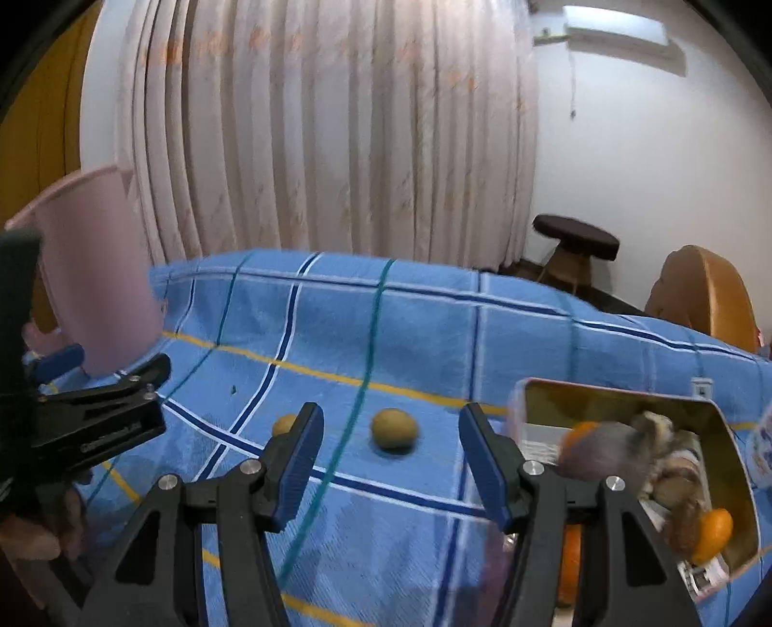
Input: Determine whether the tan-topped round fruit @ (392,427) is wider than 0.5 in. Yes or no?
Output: Yes
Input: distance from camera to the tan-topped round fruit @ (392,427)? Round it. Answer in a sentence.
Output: The tan-topped round fruit @ (392,427) lies at roughly 17 cm from the camera.
